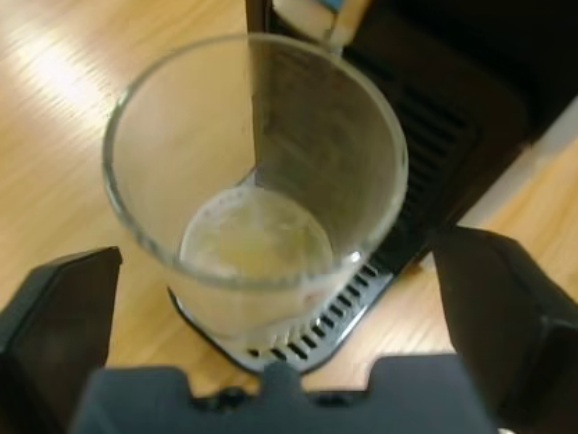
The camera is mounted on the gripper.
Which one is closer up, pixel 457,82 or the black ribbed drip grid near 425,157?
1: the black ribbed drip grid near 425,157 2: pixel 457,82
2
Tell me the distance from the viewpoint to pixel 9,399.
1: 70 millimetres 2: 38 millimetres
1
what depth is pixel 217,344 at
1: 248 millimetres 2: 161 millimetres
2
Tell me how far into the scene pixel 560,206 sits, measured from the camera.
1: 236 millimetres 2: 29 millimetres 3: 117 millimetres 4: 58 millimetres
1
